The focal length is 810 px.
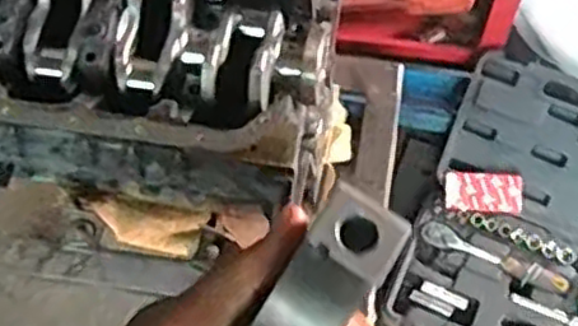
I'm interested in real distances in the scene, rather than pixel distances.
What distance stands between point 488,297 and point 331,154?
411 mm

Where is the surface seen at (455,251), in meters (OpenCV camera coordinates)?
(0.287, 0.151, 1.404)

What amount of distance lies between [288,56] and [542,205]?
0.68 metres

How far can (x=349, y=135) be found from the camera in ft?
3.94

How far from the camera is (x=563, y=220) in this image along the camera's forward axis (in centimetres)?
138.9

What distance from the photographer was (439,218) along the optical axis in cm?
141.3

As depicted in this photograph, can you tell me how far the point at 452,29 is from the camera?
4.963ft

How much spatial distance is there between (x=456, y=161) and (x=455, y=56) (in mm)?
220

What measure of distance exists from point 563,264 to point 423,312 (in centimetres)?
24.9

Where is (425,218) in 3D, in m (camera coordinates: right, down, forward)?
(0.239, 0.095, 1.414)

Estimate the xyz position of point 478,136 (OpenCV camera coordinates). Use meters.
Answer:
(0.329, -0.046, 1.403)

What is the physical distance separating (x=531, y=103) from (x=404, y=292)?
390 millimetres

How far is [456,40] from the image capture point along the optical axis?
1.52 m

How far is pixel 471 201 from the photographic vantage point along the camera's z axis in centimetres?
140.3

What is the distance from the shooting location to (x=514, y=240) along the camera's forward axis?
1.39m

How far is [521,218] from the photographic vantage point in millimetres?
1390

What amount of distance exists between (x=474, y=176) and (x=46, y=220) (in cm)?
70.8

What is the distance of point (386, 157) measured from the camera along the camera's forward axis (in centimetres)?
119.5
